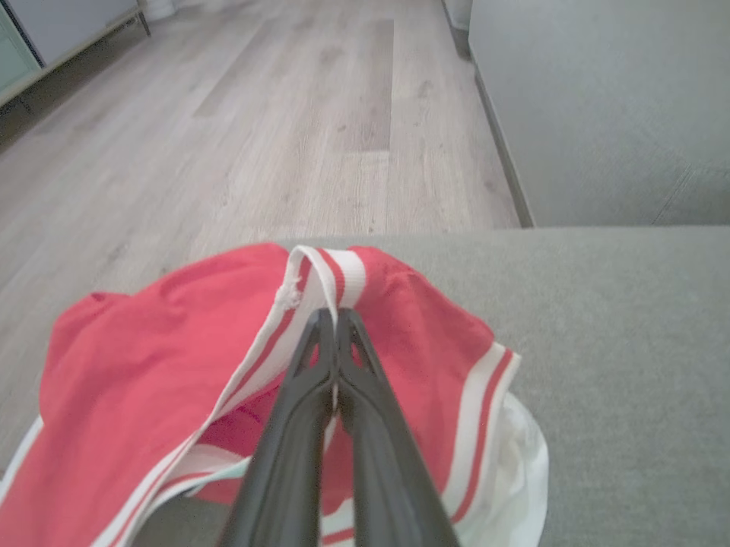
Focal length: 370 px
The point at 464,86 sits 127.4cm from the camera.
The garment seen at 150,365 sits 17.2cm from the camera.
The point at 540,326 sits 21.2cm from the camera.
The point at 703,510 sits 14.5cm from the camera.
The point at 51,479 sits 13.8cm from the camera.
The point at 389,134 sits 111.2cm from the camera.
